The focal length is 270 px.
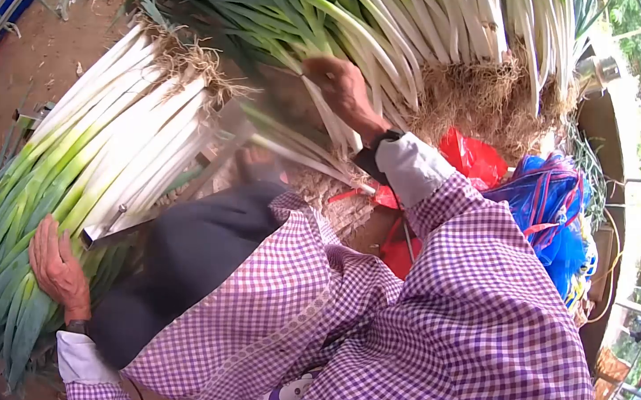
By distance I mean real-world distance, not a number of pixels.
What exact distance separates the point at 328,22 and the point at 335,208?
0.512 meters

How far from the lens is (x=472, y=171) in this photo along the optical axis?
0.730 meters

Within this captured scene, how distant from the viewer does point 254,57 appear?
70.2 cm

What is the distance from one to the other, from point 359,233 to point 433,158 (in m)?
0.502

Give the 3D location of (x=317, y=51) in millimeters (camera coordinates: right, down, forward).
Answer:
(0, -348, 577)

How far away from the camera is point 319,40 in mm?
538

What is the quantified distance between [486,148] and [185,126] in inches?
32.40

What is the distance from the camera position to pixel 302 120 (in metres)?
0.729

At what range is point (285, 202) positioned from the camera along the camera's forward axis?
0.469 metres

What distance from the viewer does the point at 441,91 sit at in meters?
0.539

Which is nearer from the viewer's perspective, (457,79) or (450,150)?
(457,79)

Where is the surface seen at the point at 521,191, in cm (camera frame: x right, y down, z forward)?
(55.1, -1.5, 59.5)

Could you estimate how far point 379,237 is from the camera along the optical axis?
0.836 metres

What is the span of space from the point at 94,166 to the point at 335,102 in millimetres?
385

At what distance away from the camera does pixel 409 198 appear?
37.0 centimetres

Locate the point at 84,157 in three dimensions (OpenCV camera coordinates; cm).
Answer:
(-37.3, -6.4, 30.9)

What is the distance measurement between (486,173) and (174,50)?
2.824 ft

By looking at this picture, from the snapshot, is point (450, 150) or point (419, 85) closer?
point (419, 85)

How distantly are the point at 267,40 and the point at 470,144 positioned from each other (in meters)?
0.673

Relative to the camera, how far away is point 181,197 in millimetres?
681
